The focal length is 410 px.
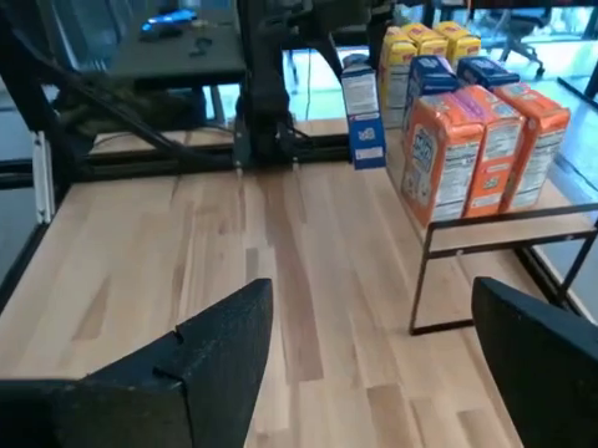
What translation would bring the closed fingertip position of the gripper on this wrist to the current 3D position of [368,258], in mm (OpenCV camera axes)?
(85, 33, 500)

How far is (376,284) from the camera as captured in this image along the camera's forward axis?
1.856 ft

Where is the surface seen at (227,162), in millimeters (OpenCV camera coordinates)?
(-135, -119, 797)

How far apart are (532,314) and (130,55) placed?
1.25 m

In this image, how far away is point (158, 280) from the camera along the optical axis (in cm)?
59.6

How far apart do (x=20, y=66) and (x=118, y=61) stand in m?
0.48

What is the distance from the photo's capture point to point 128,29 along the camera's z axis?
4.203 feet

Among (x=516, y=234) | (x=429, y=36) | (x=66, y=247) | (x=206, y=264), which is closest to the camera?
(x=516, y=234)

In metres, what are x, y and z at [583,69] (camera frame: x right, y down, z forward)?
(2.495, -1.364, 3.293)

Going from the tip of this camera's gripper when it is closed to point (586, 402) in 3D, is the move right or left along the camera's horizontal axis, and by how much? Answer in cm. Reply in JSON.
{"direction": "right", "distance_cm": 2.4}

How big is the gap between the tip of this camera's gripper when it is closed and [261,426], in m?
0.38

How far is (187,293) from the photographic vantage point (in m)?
0.57

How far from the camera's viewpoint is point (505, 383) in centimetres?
8.6

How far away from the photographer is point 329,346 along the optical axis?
0.50 m

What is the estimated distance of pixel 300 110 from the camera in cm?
101.6

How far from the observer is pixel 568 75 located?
3.22 meters

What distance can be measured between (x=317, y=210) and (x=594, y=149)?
2529 millimetres

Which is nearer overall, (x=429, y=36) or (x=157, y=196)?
(x=429, y=36)

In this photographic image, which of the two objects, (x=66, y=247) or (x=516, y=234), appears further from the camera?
(x=66, y=247)

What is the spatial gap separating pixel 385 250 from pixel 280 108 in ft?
1.01

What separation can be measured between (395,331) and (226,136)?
0.58 meters

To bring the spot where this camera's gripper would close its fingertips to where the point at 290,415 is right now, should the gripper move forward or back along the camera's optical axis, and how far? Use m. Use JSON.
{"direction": "forward", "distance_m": 0.330}

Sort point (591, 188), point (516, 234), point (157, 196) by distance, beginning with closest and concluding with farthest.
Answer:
point (516, 234), point (157, 196), point (591, 188)

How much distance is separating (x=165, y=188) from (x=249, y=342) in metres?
0.72

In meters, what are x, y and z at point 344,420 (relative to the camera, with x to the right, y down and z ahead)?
(0.049, 0.210, 0.428)

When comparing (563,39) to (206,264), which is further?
(563,39)

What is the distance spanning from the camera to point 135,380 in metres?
0.06
